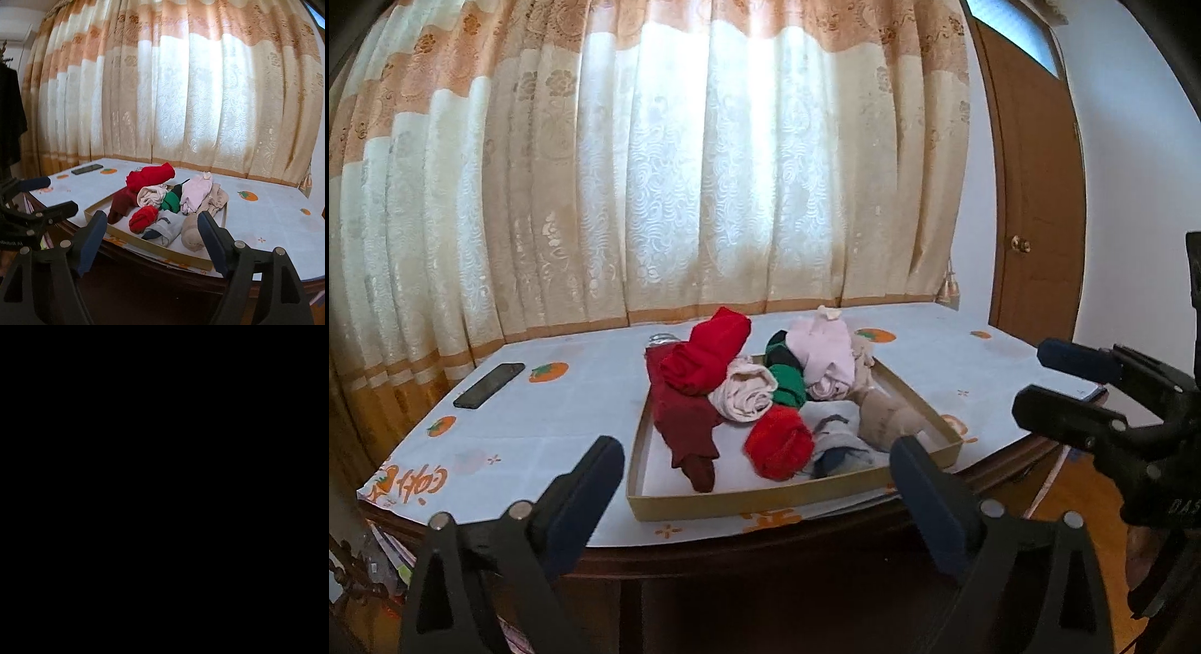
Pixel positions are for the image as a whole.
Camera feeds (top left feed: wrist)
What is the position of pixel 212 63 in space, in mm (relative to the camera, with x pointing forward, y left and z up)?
(574, -238, 458)

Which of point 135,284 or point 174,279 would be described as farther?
point 135,284

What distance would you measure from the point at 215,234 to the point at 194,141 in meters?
0.65

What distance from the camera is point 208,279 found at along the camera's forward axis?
7.59 inches

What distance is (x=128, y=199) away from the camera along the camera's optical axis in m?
0.39

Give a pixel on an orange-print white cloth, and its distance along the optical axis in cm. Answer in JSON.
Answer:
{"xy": [274, 220], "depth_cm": 33.1}

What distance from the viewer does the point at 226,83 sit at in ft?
1.86

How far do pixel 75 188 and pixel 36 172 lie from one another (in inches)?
48.18

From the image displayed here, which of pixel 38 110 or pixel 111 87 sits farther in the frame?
pixel 38 110

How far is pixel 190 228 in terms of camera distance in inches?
9.92

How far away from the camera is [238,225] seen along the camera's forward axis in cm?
32.7

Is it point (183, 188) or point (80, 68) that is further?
point (80, 68)

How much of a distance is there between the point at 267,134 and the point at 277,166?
160mm

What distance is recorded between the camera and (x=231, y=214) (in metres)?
0.38

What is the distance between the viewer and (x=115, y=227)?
272mm

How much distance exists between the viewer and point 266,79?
0.48 metres

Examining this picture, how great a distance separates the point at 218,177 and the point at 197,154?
0.483 ft

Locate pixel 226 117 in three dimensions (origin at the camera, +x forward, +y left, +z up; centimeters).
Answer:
(61.8, -28.3, 20.1)
